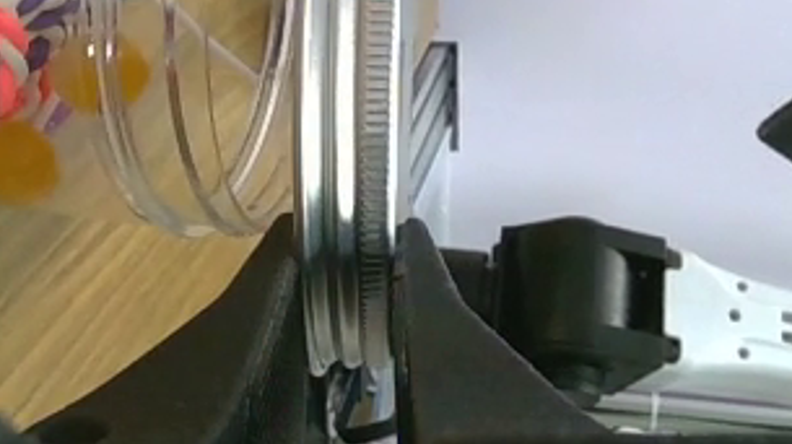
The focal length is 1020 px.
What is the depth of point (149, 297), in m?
0.277
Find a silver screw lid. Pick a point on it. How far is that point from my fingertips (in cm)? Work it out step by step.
Where the fingertips would meet: at (350, 242), depth ≈ 14.9 cm
Silver screw lid: at (354, 48), depth ≈ 12.1 cm
Ahead = object depth - fingertip depth = 12.1 - 14.9 = -2.8 cm
Right of the fingertips ≈ 0.2 cm
Down from the fingertips ≈ -2.7 cm
Distance = sqrt(ahead^2 + right^2 + down^2) = sqrt((-2.8)^2 + 0.2^2 + (-2.7)^2) = 3.9 cm
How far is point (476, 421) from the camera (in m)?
0.077
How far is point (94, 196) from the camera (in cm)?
14.9
